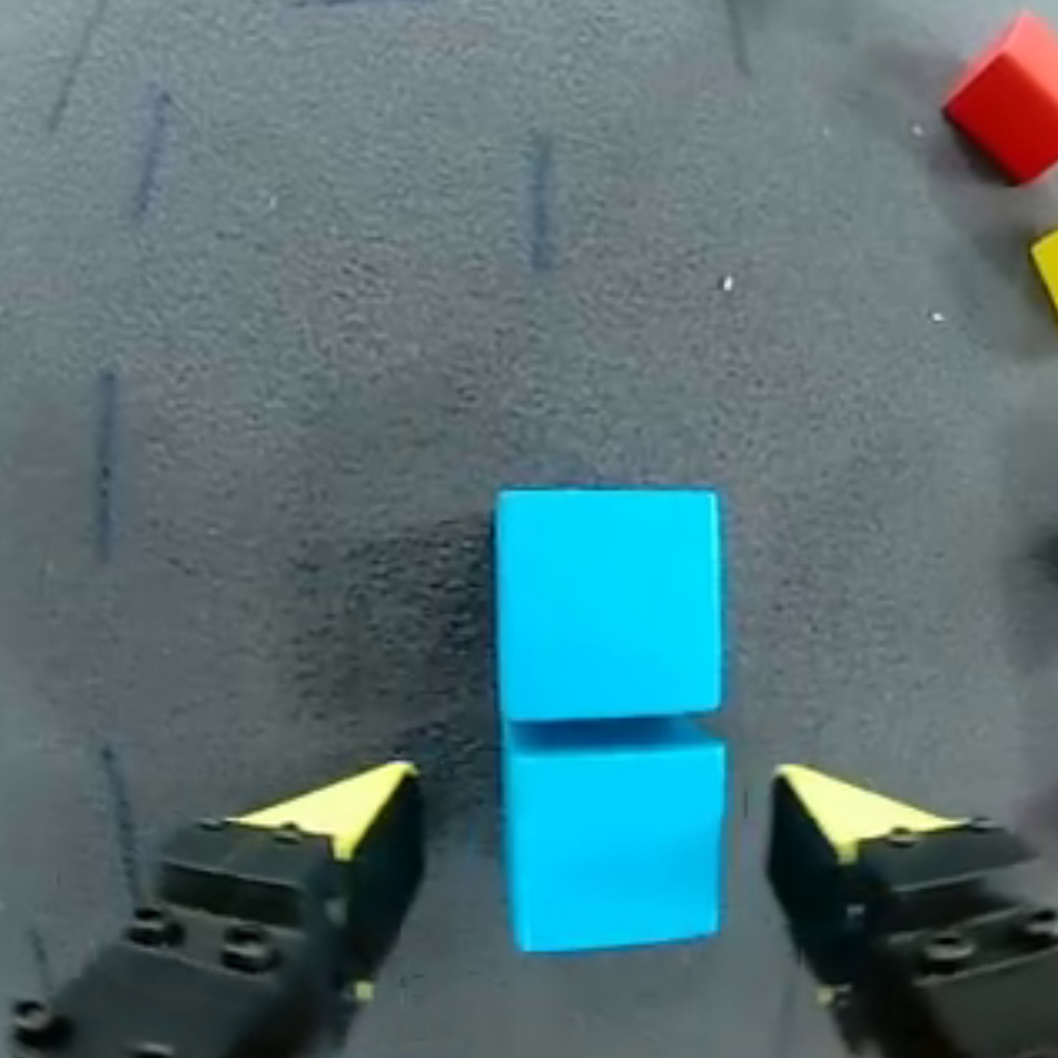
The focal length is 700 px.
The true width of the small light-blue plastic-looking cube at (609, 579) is 3 centimetres.
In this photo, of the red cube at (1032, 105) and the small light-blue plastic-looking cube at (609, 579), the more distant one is the red cube.
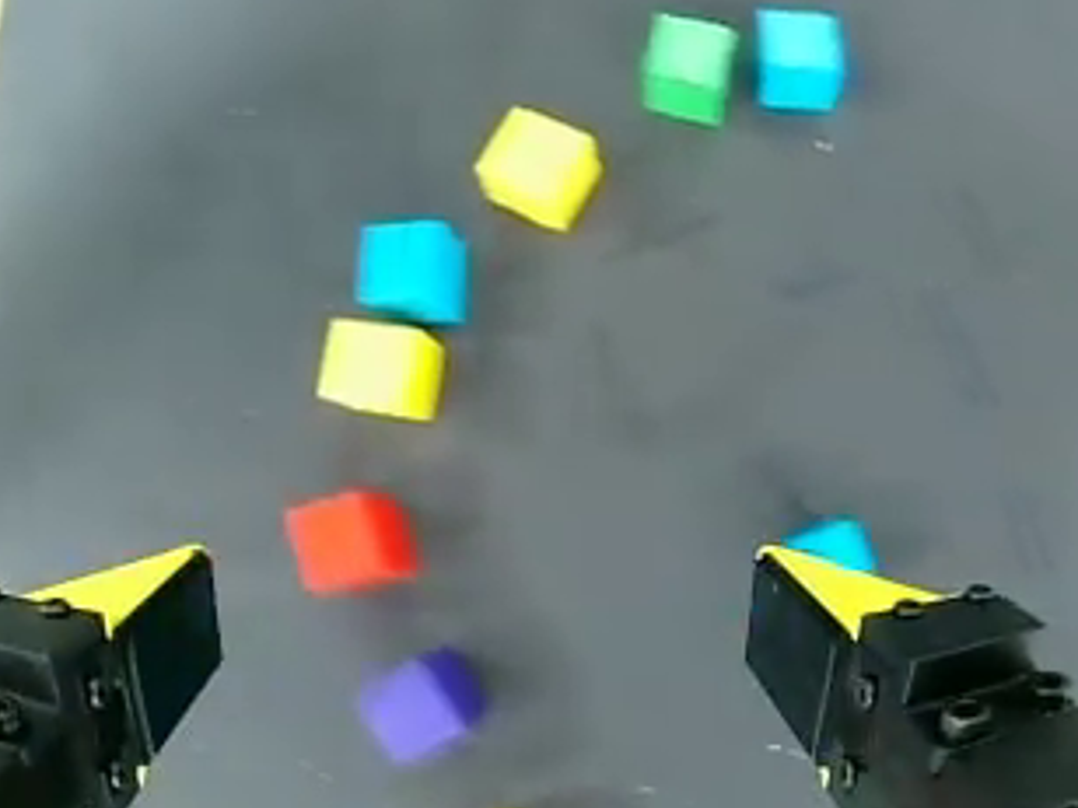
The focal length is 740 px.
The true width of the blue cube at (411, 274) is 4 centimetres.
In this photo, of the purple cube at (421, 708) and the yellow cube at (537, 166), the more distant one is the yellow cube.
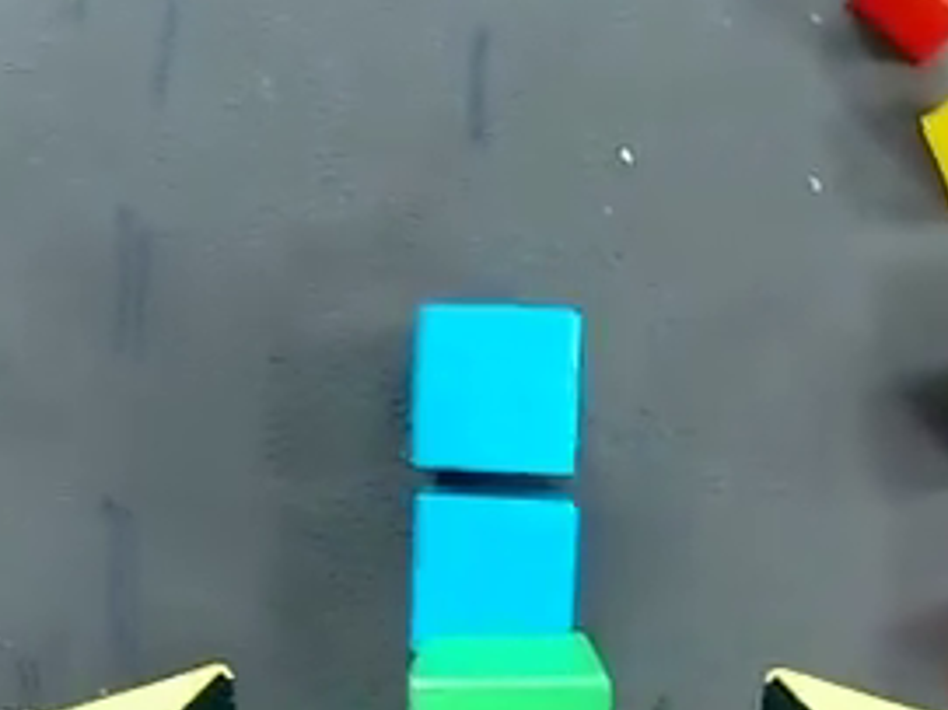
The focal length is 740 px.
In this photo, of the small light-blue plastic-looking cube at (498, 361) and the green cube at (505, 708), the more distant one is the small light-blue plastic-looking cube.
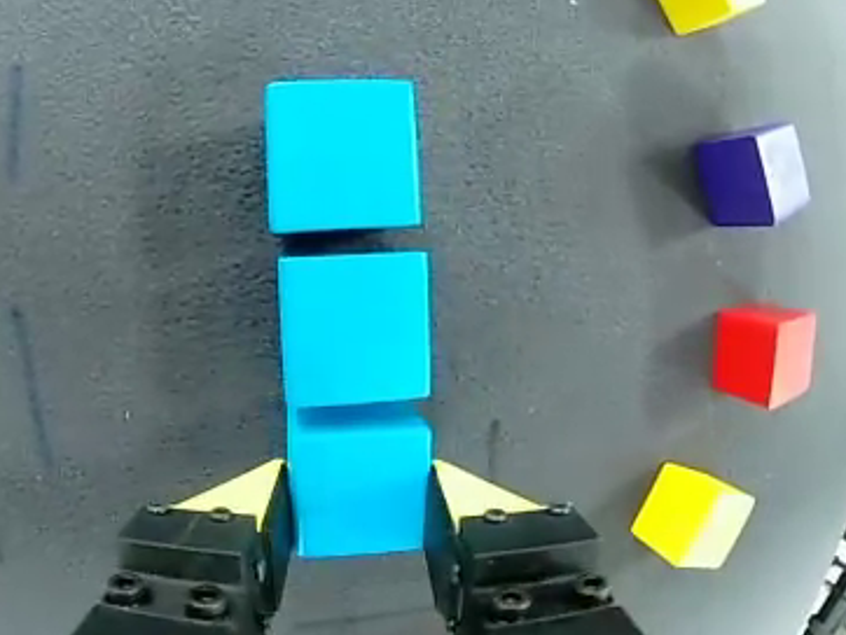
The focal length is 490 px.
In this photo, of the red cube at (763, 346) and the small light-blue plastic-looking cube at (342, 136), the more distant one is the red cube.
